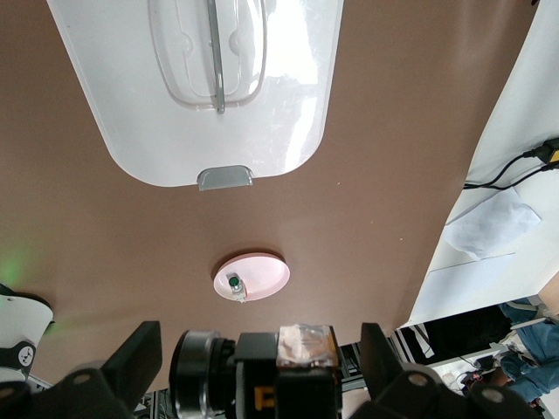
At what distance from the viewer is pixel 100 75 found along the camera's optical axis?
29.1 centimetres

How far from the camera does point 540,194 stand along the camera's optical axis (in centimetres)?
84.6

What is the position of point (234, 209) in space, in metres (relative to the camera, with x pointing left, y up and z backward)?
(0.092, 0.006, -0.651)

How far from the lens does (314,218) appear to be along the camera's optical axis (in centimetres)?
71.9

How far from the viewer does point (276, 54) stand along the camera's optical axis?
315 mm

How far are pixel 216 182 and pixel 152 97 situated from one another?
0.117m

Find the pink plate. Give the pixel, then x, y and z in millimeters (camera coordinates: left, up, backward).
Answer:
(254, 275), at (66, -148, -804)

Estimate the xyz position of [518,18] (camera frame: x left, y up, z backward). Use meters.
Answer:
(-0.344, 0.284, -0.490)

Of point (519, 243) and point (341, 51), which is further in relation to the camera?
point (519, 243)

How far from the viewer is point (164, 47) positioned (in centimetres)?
28.9

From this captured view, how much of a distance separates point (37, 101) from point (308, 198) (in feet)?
1.488

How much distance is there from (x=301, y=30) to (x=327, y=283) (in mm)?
725

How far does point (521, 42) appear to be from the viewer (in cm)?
51.8

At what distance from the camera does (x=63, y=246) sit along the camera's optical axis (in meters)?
0.629

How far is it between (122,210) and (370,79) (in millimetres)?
469

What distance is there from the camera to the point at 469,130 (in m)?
0.627

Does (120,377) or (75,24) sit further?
(75,24)

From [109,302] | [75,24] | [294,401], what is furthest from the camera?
[109,302]
